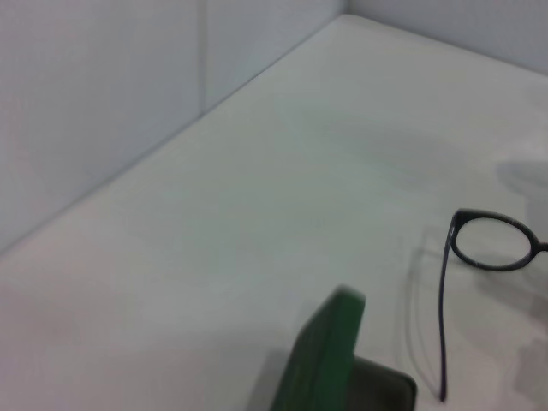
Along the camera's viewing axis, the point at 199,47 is 18.5 inches out.
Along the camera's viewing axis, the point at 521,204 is 19.2 inches out.
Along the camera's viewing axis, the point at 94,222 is 16.1 inches out.
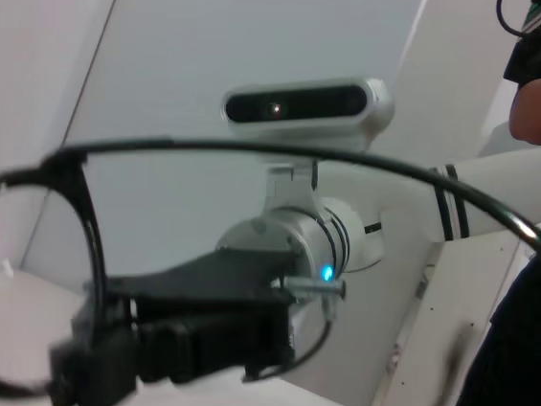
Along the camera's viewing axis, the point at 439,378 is 69.3 inches out.
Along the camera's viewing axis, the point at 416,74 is 60.4 inches out.
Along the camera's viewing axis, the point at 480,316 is 68.1 inches out.
